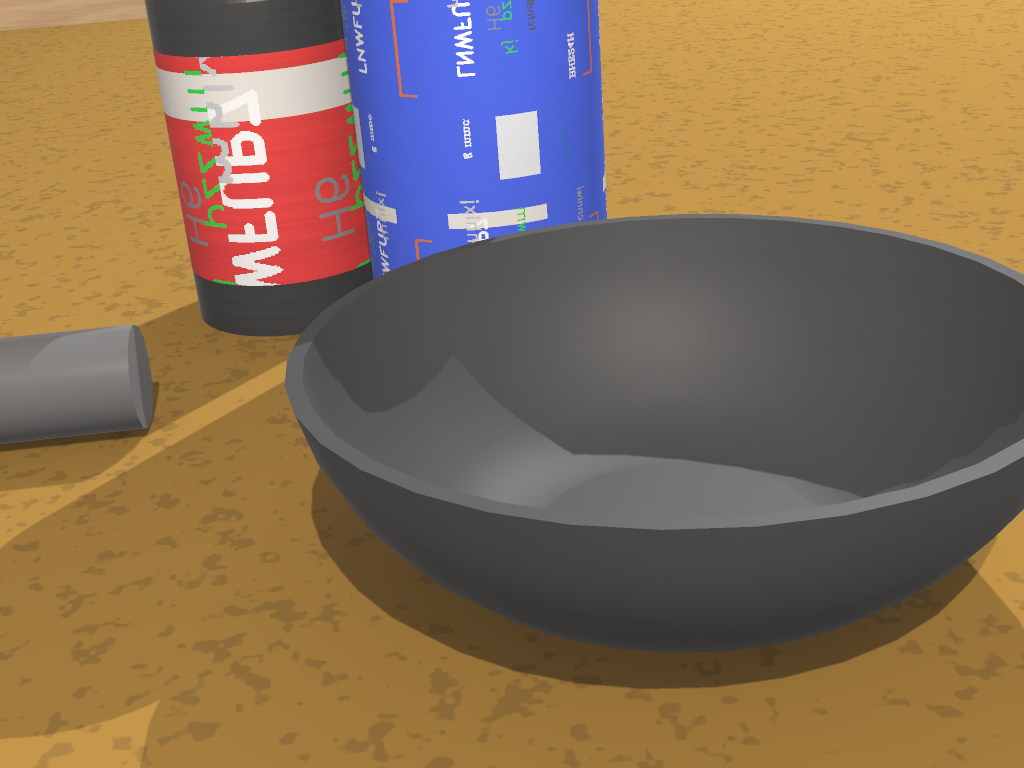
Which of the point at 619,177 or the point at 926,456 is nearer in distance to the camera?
the point at 926,456

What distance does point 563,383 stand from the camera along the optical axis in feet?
0.927

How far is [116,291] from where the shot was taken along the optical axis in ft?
1.334

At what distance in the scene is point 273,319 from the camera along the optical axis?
36.0cm

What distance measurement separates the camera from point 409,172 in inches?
12.21

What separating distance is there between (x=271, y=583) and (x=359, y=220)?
0.143 metres

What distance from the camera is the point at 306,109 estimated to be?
1.115 ft

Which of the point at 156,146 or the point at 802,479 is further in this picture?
the point at 156,146

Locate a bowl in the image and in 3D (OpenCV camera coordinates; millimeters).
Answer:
[676,422], at (35, 8, 280)

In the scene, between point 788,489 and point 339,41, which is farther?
point 339,41

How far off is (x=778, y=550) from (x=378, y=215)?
0.593 ft

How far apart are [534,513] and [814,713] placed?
0.061m

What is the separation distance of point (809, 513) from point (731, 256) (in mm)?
127

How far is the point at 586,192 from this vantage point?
1.053 ft

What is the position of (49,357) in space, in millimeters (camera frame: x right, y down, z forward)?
(-105, -6, 295)

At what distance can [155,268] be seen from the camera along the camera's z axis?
425 millimetres

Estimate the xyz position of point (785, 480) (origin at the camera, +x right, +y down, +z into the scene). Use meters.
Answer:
(0.054, 0.019, 0.259)

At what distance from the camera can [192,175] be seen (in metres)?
0.350
